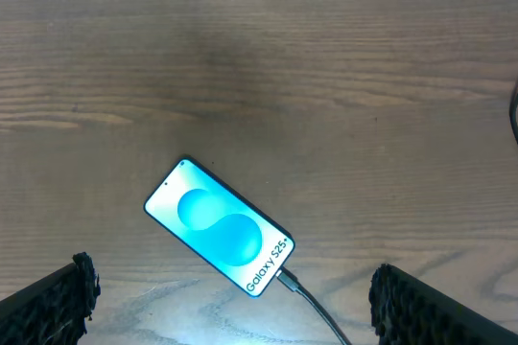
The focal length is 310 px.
[request] The phone at (213, 219), length end to end? Roughly is fine.
[reply] roughly 155 millimetres
[request] I need the width of the phone at (213, 219). Roughly is fine.
[reply] roughly 77 millimetres
